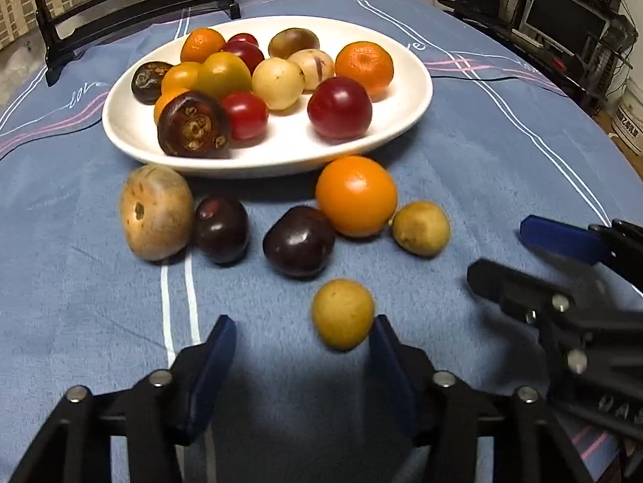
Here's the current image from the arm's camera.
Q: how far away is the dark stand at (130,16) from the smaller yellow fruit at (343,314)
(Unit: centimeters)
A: 58.8 centimetres
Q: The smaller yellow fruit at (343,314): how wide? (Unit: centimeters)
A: 2.4 centimetres
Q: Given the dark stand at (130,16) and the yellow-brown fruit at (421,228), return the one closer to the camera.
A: the yellow-brown fruit
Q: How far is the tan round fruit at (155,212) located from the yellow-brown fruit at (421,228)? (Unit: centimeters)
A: 11.9 centimetres
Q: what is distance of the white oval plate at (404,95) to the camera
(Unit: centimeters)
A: 20.1 centimetres
